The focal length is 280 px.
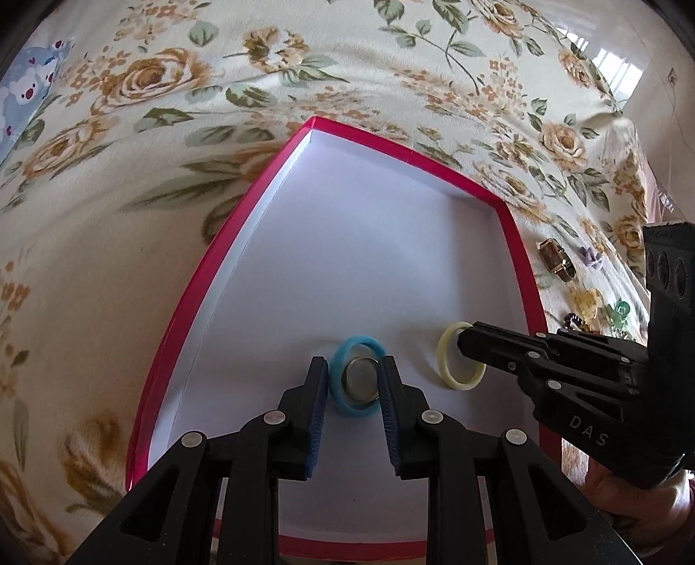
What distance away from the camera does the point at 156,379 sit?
0.281 feet

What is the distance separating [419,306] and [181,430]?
16.1cm

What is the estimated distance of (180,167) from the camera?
19.6 cm

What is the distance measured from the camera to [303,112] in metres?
0.313

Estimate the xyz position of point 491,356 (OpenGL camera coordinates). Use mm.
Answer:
(81, -41, -138)

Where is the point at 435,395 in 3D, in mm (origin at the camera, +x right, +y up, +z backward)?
(52, -67, -150)

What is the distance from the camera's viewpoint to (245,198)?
145mm

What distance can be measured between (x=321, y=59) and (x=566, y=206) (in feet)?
1.777

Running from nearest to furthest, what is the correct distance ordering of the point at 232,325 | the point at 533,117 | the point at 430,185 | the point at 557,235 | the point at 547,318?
1. the point at 232,325
2. the point at 547,318
3. the point at 430,185
4. the point at 557,235
5. the point at 533,117

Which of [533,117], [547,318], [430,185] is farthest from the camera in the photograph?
[533,117]

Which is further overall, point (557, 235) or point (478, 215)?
point (557, 235)

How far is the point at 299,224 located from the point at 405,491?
7.11 inches

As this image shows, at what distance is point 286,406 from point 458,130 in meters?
0.492

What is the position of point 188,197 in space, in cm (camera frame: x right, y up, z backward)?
(-11.7, 6.4, -17.6)

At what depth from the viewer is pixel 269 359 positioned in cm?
13.6

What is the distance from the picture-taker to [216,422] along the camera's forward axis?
110mm

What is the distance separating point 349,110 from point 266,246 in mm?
286

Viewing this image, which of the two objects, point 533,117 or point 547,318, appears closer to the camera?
point 547,318

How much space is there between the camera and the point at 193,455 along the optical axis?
0.057 metres

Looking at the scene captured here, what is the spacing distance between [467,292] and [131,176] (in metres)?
0.311

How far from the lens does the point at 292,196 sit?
0.206 metres

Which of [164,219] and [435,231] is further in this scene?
[435,231]

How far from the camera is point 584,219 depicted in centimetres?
43.6
